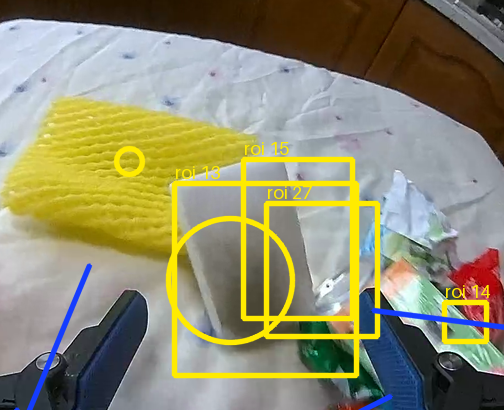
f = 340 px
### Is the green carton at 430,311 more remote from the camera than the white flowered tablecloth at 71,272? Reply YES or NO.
NO

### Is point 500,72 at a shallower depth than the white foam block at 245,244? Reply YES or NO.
NO

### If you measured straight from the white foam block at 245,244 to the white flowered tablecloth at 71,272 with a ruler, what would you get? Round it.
9 cm

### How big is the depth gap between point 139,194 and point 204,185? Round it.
3 cm

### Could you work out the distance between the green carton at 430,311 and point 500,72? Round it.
73 cm

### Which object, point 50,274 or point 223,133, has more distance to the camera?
point 223,133

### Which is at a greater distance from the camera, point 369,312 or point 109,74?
point 109,74

